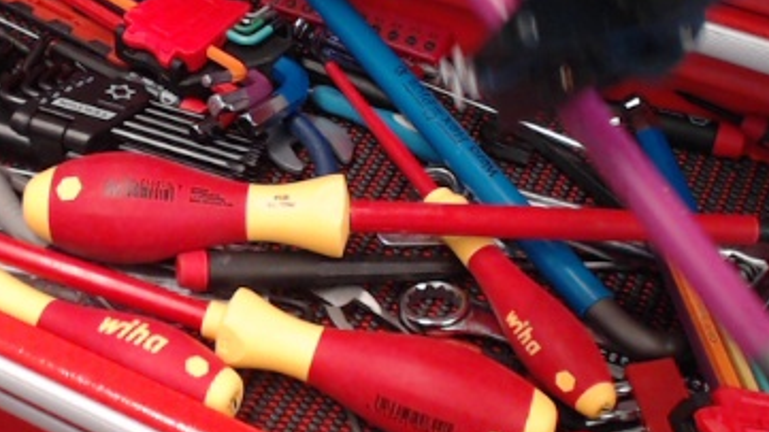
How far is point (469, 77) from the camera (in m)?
0.310
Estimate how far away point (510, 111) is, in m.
0.358
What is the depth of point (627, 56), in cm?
34.6
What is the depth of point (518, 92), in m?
0.352
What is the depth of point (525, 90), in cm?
35.0
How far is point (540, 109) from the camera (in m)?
0.334
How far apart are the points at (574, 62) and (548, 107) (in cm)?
1.8
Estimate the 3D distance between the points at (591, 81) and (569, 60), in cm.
0.7
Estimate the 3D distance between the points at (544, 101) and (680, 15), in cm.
4.5
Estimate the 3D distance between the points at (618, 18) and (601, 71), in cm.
1.7
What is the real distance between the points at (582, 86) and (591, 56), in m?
0.008
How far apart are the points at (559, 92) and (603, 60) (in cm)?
1.3
